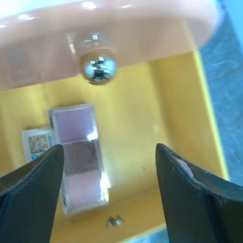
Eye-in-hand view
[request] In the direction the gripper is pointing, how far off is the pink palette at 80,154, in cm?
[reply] 3 centimetres.
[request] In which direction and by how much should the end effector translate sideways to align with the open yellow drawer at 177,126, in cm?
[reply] Right by 8 centimetres.
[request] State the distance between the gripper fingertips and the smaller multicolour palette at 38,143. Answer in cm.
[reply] 10 centimetres.
